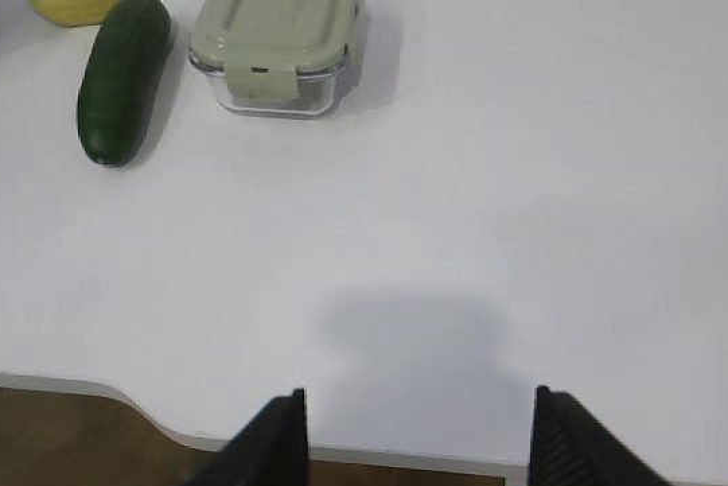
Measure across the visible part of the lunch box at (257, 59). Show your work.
Actual size ~ 10.6 cm
Opposite edges: (190, 59), (355, 59)
Size in pixels = 355 - 190 = 165 px
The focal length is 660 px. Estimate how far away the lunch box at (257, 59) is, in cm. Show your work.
Depth = focal length * actual size / size in pixels = 660 * 10.6 / 165 = 42.4 cm
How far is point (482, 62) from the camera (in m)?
0.52
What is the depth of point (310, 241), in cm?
40.7
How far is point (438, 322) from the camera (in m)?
0.38
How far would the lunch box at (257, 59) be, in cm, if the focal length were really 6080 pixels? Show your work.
Depth = focal length * actual size / size in pixels = 6080 * 10.6 / 165 = 390.6 cm
